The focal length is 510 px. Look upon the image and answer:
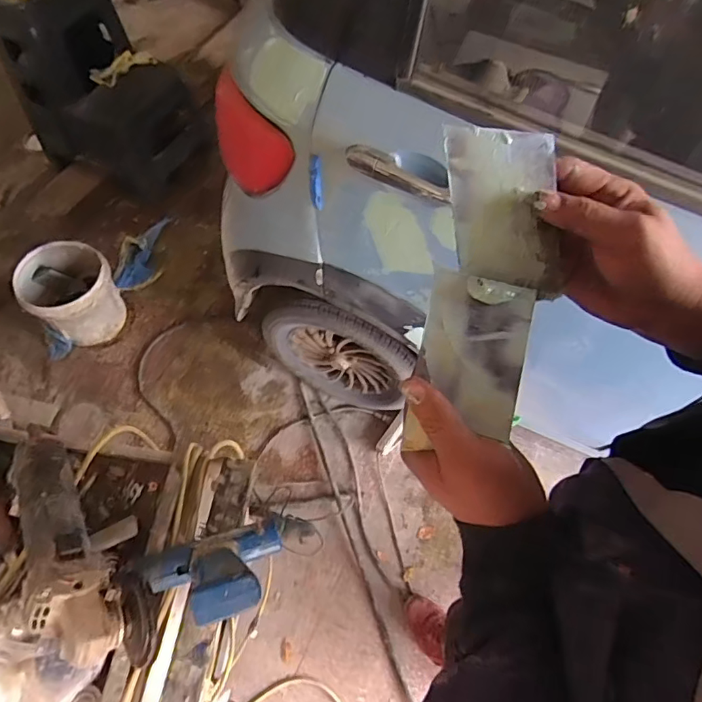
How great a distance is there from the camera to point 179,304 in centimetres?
180.4

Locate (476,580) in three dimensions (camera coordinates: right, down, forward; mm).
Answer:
(84, 154, 341)

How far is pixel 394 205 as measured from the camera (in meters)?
0.85

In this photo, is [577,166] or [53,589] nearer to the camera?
[577,166]

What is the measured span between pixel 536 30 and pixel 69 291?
5.165ft

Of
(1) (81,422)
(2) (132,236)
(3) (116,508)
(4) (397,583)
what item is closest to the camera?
(3) (116,508)

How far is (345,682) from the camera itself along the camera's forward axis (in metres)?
1.30

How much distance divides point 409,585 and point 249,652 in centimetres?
45.4

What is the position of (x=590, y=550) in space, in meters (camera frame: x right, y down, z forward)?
(0.152, 0.126, 0.321)

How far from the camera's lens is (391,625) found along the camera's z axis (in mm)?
1360

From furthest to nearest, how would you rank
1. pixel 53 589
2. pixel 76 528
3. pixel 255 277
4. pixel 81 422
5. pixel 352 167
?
pixel 81 422 → pixel 255 277 → pixel 352 167 → pixel 76 528 → pixel 53 589

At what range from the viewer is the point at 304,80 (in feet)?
2.73

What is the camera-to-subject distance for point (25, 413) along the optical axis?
1420mm

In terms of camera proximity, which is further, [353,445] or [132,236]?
[132,236]

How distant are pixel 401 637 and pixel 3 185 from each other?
2.19 metres

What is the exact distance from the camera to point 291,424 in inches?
63.70

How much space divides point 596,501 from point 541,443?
4.325 feet

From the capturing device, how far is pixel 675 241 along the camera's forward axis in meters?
0.36

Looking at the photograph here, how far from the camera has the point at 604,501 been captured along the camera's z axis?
353 millimetres

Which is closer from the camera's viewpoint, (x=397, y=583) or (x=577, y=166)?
(x=577, y=166)

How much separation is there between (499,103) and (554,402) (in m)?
0.69

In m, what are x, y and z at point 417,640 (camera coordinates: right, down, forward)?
(0.172, 0.749, 1.312)

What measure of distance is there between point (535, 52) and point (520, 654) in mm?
1323
